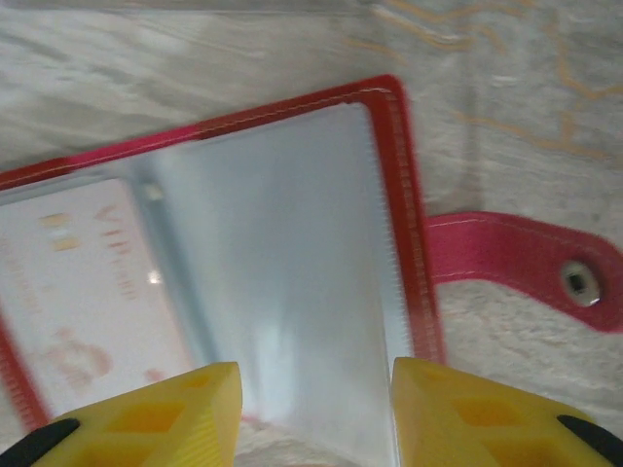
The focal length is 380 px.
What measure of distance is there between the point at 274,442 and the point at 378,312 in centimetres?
6.8

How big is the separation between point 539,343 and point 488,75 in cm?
8.4

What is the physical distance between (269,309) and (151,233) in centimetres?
4.3

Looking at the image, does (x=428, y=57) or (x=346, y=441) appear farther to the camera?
(x=346, y=441)

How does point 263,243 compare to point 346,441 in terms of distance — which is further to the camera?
point 346,441

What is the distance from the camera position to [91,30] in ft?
0.349

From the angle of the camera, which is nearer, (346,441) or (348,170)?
(348,170)

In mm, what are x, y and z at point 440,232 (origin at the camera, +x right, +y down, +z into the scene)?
(38, -1, 112)

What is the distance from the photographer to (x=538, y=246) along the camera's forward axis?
89 millimetres

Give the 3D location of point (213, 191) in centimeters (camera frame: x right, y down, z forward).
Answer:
(-2.9, -1.3, 11.2)

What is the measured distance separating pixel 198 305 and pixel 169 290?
10 mm

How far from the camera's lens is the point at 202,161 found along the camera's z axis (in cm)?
11.1

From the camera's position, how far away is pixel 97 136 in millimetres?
115

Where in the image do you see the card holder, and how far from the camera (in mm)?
(404, 195), 110 mm

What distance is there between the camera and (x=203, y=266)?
118 millimetres

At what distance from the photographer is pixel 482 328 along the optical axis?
121 millimetres

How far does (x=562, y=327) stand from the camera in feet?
0.387

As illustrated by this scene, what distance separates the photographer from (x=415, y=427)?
7.5cm

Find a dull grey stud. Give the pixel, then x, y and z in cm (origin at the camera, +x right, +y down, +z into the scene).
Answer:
[579,282], at (5.6, 1.0, 7.8)
